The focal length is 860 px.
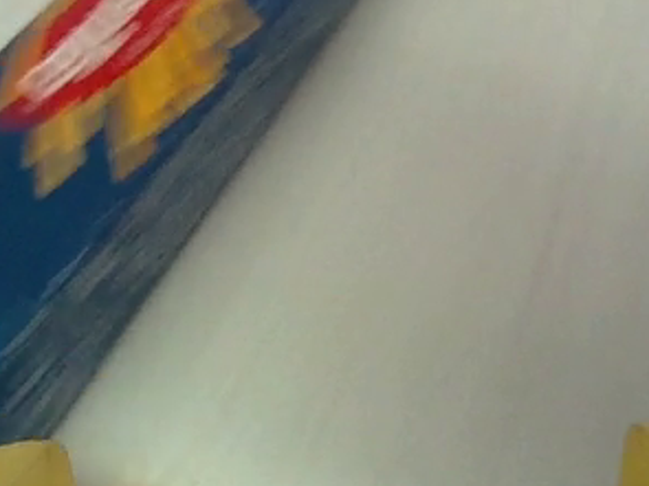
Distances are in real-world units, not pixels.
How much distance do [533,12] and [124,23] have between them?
12.9cm

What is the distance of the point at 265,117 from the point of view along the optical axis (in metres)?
0.24

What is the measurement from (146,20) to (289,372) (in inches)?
3.92

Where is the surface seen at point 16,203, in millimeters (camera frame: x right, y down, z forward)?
(-69, -9, 192)

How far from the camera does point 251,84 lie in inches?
8.90

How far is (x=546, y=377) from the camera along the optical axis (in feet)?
0.64

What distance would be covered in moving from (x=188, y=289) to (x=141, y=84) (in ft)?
0.17

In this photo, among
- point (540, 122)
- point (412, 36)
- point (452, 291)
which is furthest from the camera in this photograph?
point (412, 36)

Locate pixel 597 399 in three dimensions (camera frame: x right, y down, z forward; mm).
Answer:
(59, 33, 191)

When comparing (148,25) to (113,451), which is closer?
(113,451)

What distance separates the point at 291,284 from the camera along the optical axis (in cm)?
21.6

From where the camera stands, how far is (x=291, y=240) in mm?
224

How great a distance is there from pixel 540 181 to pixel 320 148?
0.201ft

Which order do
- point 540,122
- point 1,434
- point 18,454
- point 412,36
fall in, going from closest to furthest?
point 18,454
point 1,434
point 540,122
point 412,36

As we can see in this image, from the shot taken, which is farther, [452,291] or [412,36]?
[412,36]

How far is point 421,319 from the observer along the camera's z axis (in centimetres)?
20.6

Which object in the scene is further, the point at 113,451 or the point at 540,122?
the point at 540,122

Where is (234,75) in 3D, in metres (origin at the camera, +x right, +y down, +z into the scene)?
(-0.023, -0.044, 0.219)

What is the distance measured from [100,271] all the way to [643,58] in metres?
0.17

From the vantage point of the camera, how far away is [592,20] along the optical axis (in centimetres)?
26.2

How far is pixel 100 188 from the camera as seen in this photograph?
0.20 metres

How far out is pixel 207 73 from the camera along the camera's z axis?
0.712ft

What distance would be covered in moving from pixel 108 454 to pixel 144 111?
8.0 centimetres
